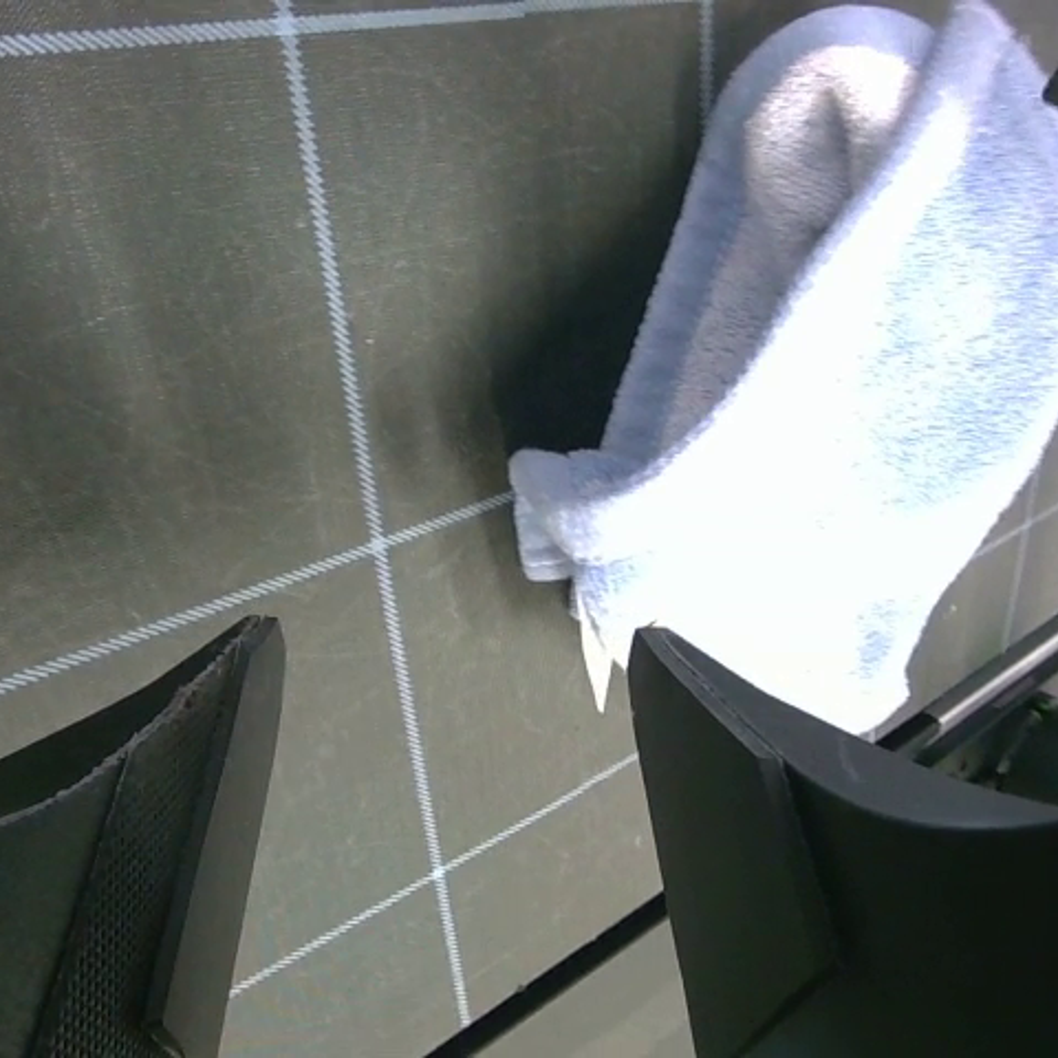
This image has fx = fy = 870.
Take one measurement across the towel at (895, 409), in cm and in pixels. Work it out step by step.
Real size ≈ 10.9 cm
Opposite edges: (660, 280), (1023, 480)
Apparent size = √((1023 - 660)² + (480 - 280)²) = 414 px
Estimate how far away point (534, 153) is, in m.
0.195
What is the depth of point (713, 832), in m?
0.101
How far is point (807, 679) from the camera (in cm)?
24.8
